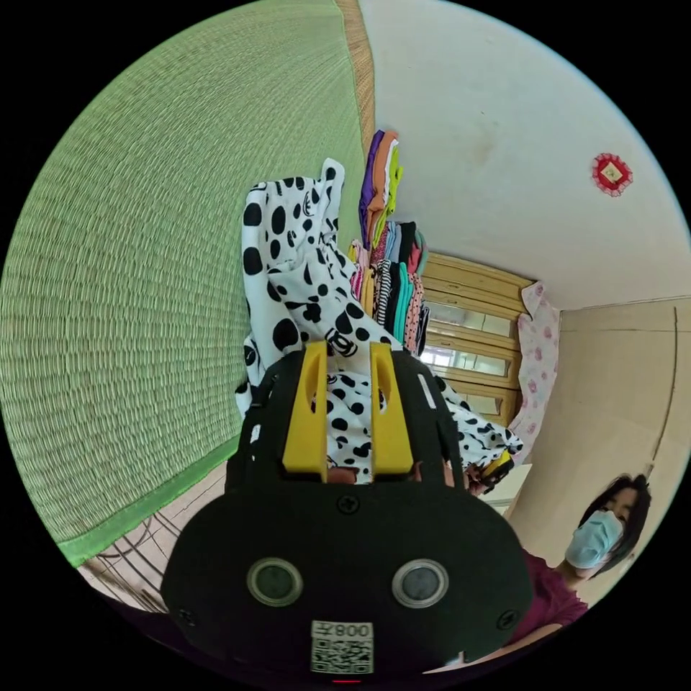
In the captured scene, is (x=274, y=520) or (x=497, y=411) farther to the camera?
(x=497, y=411)

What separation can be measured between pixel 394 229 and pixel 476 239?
0.734 meters

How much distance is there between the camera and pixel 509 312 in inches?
61.55

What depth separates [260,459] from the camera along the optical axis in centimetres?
6.2

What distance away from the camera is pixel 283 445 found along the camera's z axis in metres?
0.067

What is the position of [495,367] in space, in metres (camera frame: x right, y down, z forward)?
(1.442, 0.163, 1.659)

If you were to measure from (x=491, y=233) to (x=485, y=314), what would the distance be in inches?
30.25

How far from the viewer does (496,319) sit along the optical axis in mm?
1611

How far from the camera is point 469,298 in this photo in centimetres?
161.7

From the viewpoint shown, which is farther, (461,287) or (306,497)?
(461,287)

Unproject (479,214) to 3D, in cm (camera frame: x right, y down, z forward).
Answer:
(83.2, -86.2, 94.1)

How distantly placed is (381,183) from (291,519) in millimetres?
732

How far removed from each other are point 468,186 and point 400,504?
1304 mm

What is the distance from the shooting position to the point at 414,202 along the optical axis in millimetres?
1030

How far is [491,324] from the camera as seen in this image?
1.624 m

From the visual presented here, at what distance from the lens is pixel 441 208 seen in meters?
1.016

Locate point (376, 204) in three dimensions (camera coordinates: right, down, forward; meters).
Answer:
(0.087, -0.447, 0.520)

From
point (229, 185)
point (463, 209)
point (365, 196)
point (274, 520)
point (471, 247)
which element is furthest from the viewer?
point (471, 247)

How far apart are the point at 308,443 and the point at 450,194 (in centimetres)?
135.3

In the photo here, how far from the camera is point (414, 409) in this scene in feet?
0.262

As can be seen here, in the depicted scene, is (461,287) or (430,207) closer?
(430,207)

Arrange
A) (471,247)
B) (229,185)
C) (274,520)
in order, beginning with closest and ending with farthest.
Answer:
(274,520), (229,185), (471,247)

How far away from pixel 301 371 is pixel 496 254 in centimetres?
201.5
